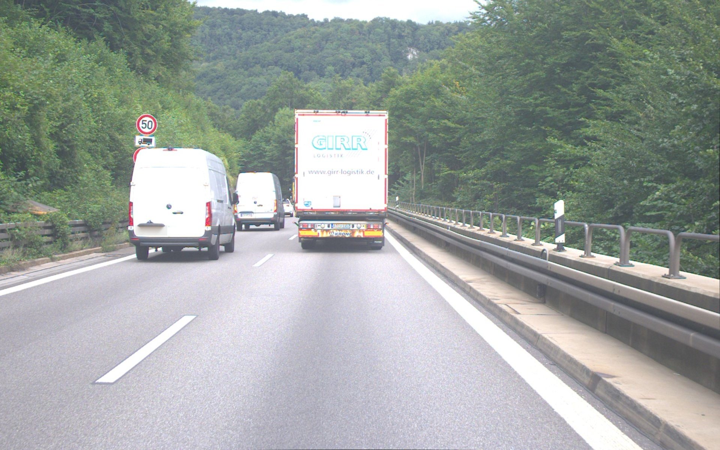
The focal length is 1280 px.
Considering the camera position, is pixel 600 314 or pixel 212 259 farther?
pixel 212 259

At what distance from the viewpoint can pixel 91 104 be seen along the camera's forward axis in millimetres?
38179

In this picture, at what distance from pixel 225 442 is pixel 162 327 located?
7137 millimetres

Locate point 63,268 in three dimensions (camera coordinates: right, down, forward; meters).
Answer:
(-6.10, 1.00, 26.67)

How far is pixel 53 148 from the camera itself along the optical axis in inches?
1309

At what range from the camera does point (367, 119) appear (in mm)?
34379

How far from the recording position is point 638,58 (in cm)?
4541

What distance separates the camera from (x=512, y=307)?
54.1 ft

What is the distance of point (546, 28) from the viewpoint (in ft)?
183

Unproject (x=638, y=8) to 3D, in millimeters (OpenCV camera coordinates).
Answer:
(10603, -7932, 48477)

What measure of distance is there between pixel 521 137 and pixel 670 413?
1998 inches

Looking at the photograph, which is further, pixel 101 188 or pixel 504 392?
pixel 101 188

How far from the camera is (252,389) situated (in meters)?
10.5

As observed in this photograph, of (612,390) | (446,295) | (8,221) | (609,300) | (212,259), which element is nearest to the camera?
(612,390)

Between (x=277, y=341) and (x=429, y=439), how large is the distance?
5779mm

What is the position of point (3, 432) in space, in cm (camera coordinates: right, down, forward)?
(-234, 140, 850)

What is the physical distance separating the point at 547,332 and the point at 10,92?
19.6m

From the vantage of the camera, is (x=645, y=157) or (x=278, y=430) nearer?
(x=278, y=430)

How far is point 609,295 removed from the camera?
1331cm

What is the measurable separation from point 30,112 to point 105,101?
49.3 feet

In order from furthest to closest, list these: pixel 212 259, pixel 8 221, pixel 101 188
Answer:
pixel 101 188 → pixel 212 259 → pixel 8 221

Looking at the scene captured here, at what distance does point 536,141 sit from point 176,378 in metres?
57.5

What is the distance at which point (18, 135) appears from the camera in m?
29.3
